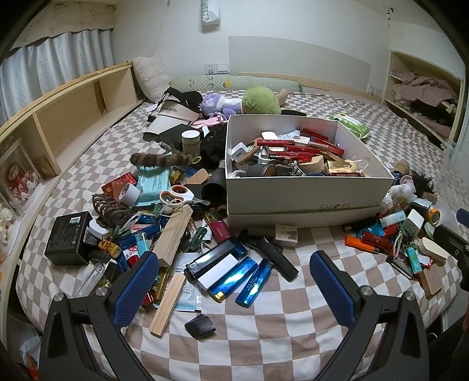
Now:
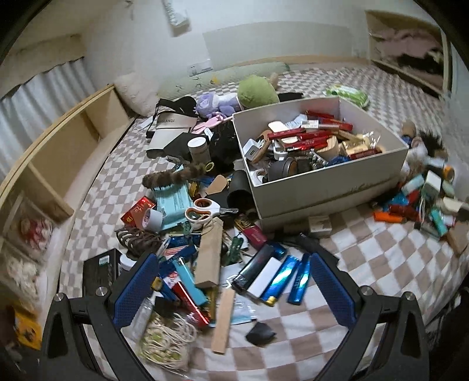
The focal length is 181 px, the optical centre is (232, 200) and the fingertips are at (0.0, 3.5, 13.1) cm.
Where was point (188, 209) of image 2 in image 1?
[163, 192]
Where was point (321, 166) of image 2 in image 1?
[297, 176]
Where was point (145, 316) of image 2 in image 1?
[95, 279]
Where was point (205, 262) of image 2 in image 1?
[164, 242]
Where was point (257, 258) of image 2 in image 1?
[215, 251]
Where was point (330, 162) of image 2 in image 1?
[309, 175]
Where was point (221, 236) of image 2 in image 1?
[187, 222]
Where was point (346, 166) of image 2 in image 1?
[323, 180]
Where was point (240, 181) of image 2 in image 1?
[219, 177]
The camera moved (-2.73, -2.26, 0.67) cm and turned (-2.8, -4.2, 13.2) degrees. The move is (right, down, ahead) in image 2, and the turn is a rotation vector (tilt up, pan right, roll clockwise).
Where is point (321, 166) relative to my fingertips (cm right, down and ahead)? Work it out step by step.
In image 1: (297, 176)
Lens distortion: too large to triangulate
Depth by eye ≈ 27.4 cm
Right of the camera ≈ 14.9 cm
Down from the camera ≈ -5.7 cm
From the fingertips = (right, down, depth) - fingertips = (14.9, -5.7, 27.4) - (0.0, 3.5, 13.1) = (14.9, -9.2, 14.3) cm
Is that point where the fingertips would close? no
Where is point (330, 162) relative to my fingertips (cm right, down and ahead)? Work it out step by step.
In image 1: (309, 175)
Lens distortion: too large to triangulate
Depth by eye ≈ 27.1 cm
Right of the camera ≈ 16.8 cm
Down from the camera ≈ -6.6 cm
From the fingertips = (right, down, depth) - fingertips = (16.8, -6.6, 27.1) - (0.0, 3.5, 13.1) = (16.8, -10.1, 14.0) cm
Is that point where the fingertips would close? no
